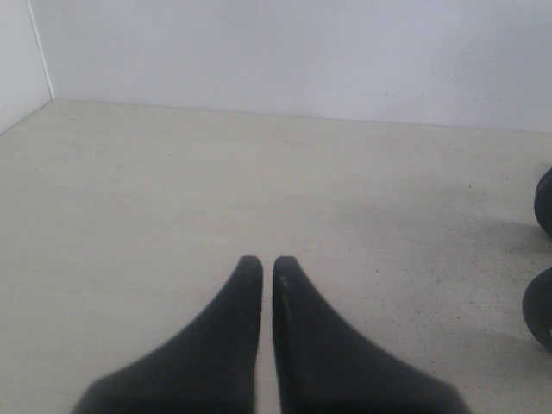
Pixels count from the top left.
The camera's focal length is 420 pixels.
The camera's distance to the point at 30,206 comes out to 46 centimeters.
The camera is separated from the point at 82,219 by 44 centimeters.
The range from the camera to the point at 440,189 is 49 centimeters.
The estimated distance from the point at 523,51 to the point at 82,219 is 59 centimeters.
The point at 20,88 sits 63 centimeters from the camera.
